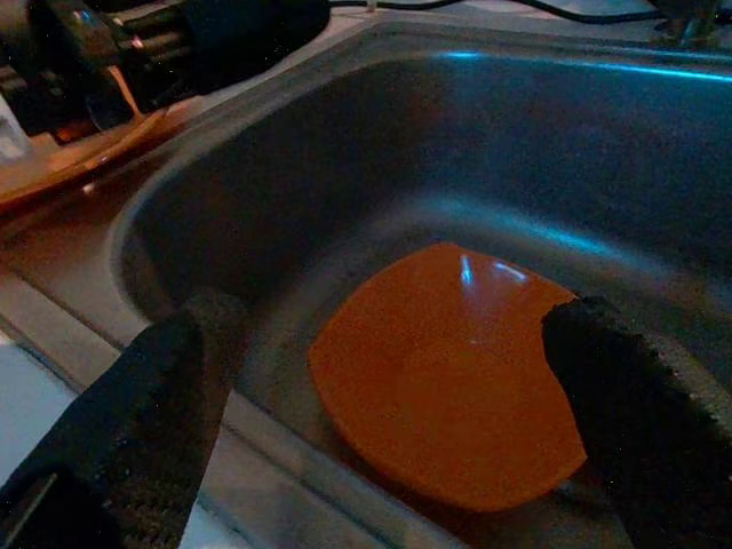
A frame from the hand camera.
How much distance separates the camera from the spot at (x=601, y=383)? 8.3 cm or so.
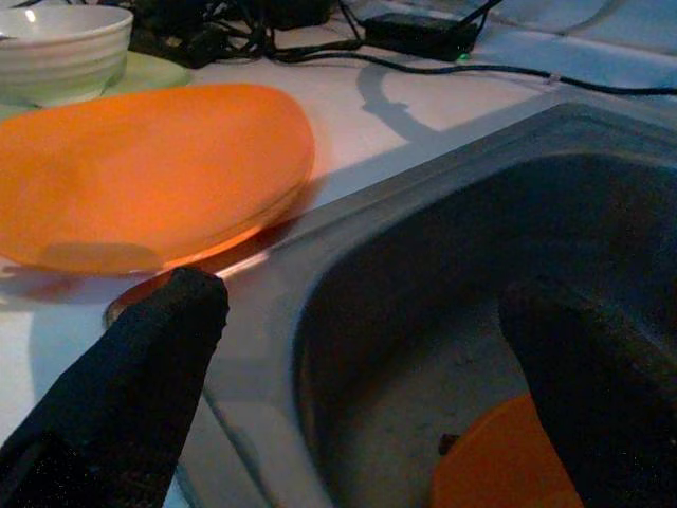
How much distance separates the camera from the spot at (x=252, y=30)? 53.1 cm or so.
